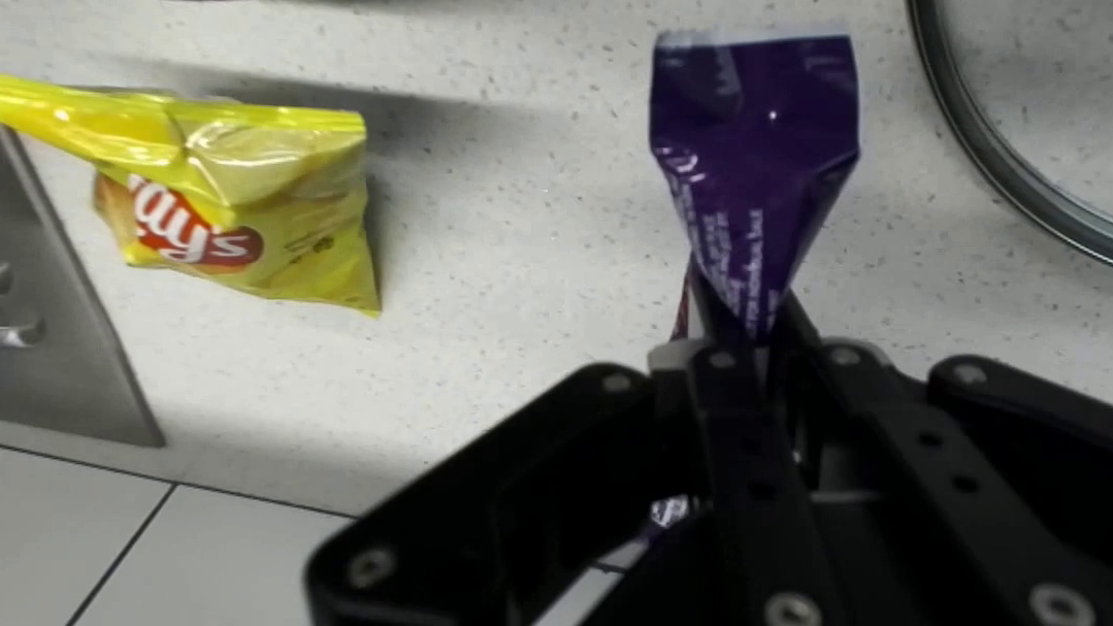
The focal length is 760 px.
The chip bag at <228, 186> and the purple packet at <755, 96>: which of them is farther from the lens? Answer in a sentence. Depth comparison of the chip bag at <228, 186> and the purple packet at <755, 96>: the farther is the chip bag.
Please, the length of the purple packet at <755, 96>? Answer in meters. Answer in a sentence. The estimate for the length of the purple packet at <755, 96> is 0.059 metres.
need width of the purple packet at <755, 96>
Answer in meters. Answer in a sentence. The true width of the purple packet at <755, 96> is 0.032 metres.
